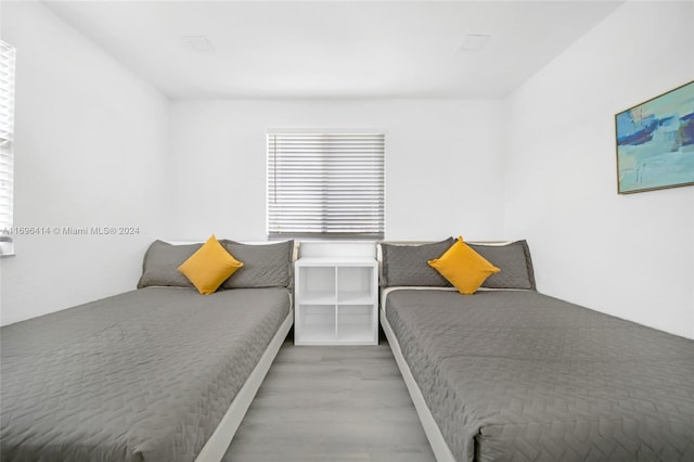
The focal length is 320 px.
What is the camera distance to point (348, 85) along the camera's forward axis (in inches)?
116

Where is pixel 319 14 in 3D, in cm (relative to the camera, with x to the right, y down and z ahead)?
(-17, -134, 200)

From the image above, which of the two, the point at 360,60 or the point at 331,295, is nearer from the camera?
the point at 360,60

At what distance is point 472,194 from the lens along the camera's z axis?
334 centimetres

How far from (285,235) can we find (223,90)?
1513mm

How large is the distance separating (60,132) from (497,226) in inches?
144

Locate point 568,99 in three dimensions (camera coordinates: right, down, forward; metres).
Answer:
(1.64, -0.97, 2.39)

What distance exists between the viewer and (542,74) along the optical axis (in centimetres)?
269

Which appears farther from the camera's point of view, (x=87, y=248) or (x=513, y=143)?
(x=513, y=143)

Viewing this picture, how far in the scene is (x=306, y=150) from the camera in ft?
11.0

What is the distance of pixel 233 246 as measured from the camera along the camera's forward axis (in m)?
2.93

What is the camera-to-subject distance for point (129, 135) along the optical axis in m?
2.72

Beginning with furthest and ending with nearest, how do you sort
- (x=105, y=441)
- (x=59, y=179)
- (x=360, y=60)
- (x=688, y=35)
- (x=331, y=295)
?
(x=331, y=295) > (x=360, y=60) > (x=59, y=179) > (x=688, y=35) > (x=105, y=441)

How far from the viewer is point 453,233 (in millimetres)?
3332

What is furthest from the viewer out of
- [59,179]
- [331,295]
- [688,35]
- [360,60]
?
[331,295]

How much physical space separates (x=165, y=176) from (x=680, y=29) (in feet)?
12.8

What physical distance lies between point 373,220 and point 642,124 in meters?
2.13

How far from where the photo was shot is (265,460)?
4.66ft

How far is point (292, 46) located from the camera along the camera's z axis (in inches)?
91.2

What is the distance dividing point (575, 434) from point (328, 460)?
1.01 meters

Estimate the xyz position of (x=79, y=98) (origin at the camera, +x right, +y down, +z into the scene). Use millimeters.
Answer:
(-1827, -908, 2209)

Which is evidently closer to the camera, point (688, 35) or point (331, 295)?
point (688, 35)

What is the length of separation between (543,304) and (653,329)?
22.1 inches
